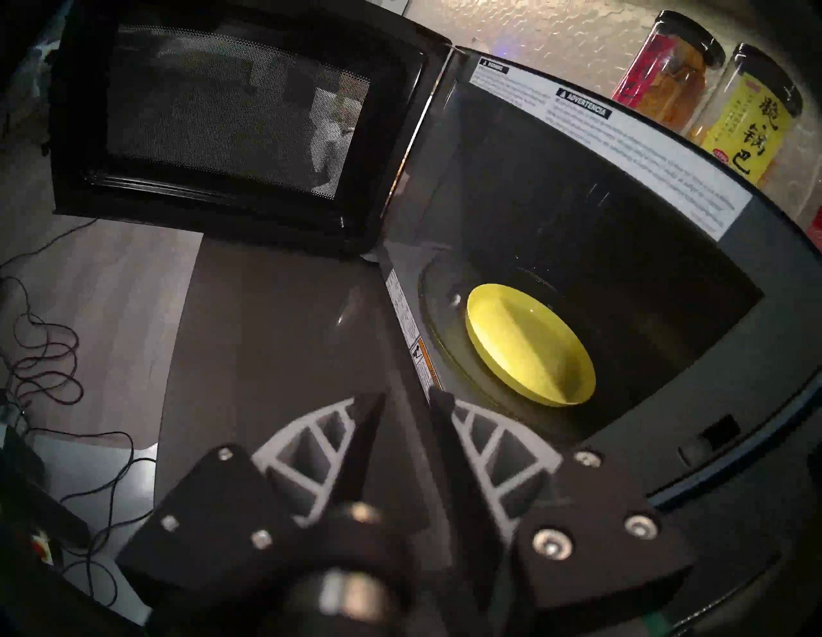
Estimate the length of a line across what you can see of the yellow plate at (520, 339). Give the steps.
Actual size ≈ 18.0 cm
Edge pixels: (469, 295), (588, 399)
Size in the image = √((588 - 469)² + (399 - 295)²) = 158 px
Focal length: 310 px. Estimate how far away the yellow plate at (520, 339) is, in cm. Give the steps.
Depth = focal length × actual size / size in the image = 310 × 18.0 / 158 = 35.3 cm
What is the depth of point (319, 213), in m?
0.406
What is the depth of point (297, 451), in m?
0.081
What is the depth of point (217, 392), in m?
0.256
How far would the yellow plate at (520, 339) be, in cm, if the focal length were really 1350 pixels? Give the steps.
Depth = focal length × actual size / size in the image = 1350 × 18.0 / 158 = 153.8 cm
